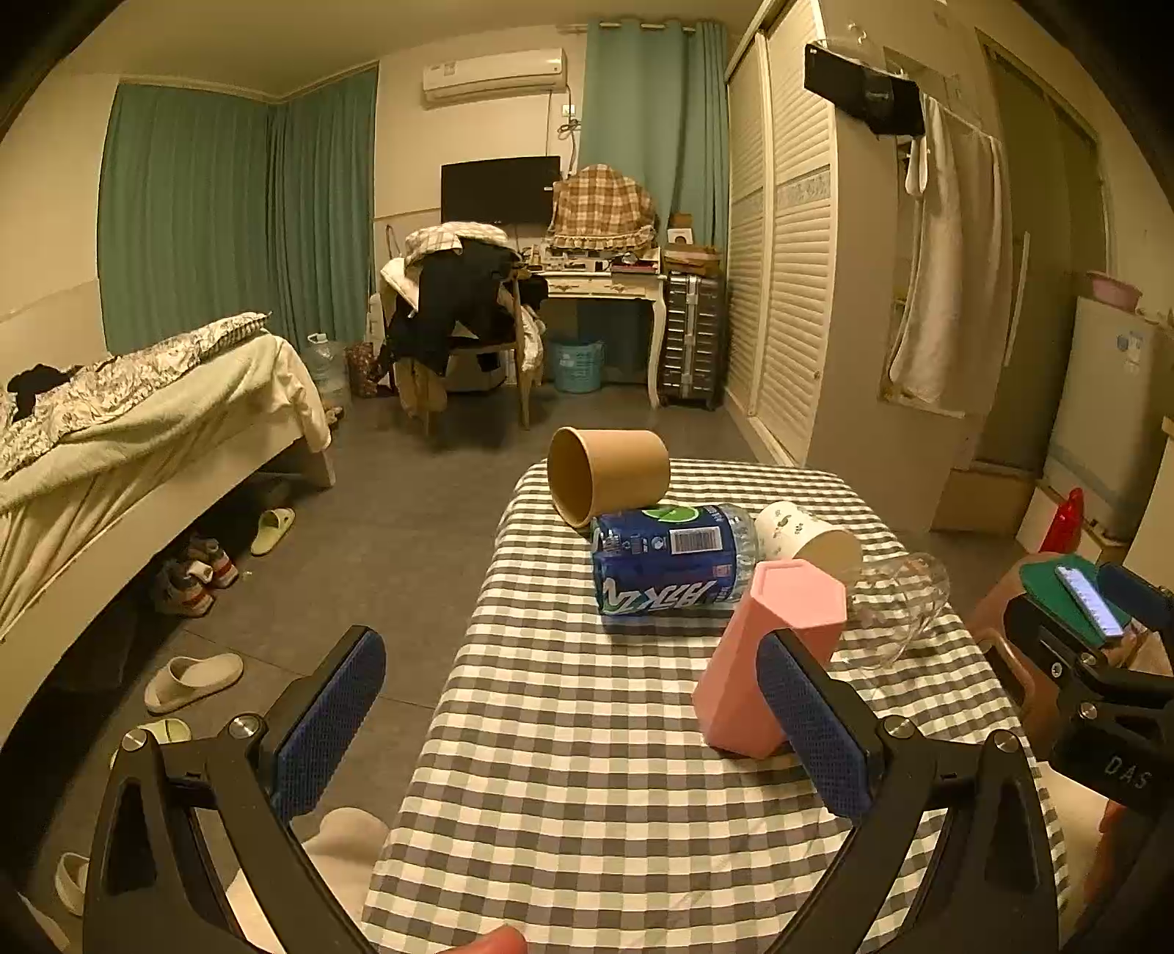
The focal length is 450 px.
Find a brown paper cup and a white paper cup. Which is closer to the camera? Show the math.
Brown paper cup: pixel (596, 472), depth ≈ 36.7 cm
White paper cup: pixel (789, 534), depth ≈ 29.8 cm
Depths: 29.8 < 36.7
Closer: white paper cup
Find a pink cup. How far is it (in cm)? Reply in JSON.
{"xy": [792, 594], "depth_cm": 18.4}
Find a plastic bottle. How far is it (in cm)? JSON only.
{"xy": [670, 555], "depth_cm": 28.0}
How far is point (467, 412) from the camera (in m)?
2.270
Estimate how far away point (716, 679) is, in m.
0.209
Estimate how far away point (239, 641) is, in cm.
86.4
